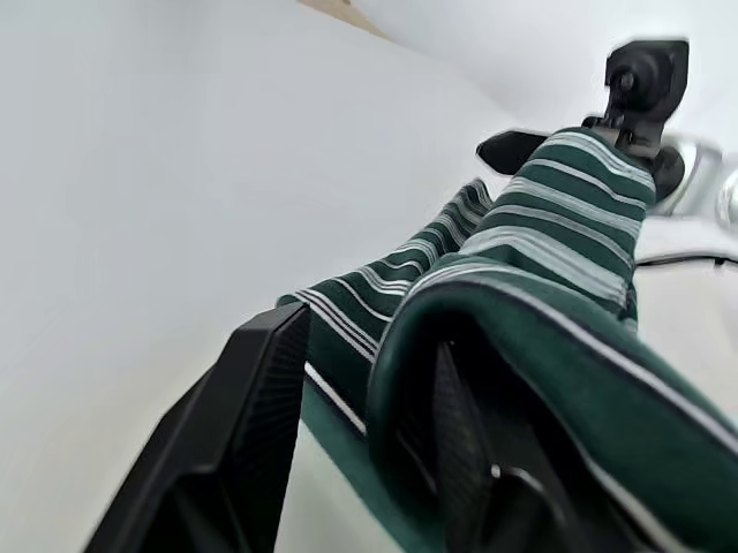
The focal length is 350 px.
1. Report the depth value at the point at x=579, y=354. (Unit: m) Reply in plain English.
The point at x=579, y=354 has a depth from the camera of 0.065 meters.
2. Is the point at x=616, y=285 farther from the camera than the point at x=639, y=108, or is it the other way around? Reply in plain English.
Between the point at x=616, y=285 and the point at x=639, y=108, the greater distance from the camera belongs to the point at x=639, y=108.
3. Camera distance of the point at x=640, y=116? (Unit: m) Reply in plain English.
Measured from the camera, the point at x=640, y=116 is 0.222 meters away.
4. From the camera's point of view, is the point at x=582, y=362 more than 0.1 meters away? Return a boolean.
False
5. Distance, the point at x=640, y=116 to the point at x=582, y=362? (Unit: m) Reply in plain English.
The estimated distance from the point at x=582, y=362 to the point at x=640, y=116 is 0.242 meters.
